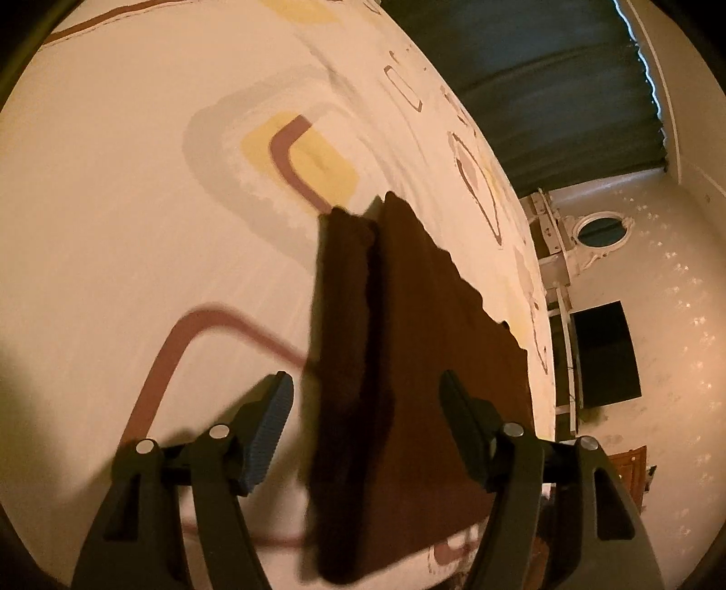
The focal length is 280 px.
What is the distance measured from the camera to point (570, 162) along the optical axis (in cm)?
215.3

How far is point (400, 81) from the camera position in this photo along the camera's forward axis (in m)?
0.394

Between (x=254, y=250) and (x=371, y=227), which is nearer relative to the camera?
(x=254, y=250)

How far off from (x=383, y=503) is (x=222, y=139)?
0.213m

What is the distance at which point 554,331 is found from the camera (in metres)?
1.872

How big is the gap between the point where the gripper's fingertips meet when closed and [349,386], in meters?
0.011

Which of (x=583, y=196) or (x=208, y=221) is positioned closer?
(x=208, y=221)

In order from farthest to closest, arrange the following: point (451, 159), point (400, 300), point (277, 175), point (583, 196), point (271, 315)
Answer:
point (583, 196) > point (451, 159) > point (400, 300) > point (277, 175) > point (271, 315)

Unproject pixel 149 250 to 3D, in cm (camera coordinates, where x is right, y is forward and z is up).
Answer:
(-8.5, 8.3, 2.1)

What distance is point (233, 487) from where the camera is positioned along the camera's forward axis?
2.15 inches

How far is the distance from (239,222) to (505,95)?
2.943 metres

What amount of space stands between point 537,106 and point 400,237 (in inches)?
117.51

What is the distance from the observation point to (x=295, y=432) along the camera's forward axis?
115 mm

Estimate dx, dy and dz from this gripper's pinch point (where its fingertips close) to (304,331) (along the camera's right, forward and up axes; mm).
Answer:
(-30, 3, 22)

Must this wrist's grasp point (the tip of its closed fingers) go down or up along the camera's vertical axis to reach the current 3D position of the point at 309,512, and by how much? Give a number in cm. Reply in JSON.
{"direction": "down", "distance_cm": 6.5}

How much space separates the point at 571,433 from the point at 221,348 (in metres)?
2.090

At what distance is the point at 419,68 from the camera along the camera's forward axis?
2.014ft

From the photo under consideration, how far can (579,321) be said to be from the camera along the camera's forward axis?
69.50 inches

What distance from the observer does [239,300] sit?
0.111m

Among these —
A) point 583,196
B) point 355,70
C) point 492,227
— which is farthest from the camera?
point 583,196

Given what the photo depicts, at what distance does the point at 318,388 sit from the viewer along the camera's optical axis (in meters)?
0.131

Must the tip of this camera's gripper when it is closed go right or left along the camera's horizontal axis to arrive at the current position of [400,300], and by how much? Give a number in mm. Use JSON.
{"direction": "right", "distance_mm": 22}

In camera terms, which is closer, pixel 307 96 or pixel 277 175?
pixel 277 175

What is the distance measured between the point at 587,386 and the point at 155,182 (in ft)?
7.406

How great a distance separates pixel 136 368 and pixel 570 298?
2.794 metres

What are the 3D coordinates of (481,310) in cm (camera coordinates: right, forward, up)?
(13.7, 30.7, -0.7)

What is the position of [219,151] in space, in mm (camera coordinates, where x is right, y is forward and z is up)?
(-77, 117, 82)
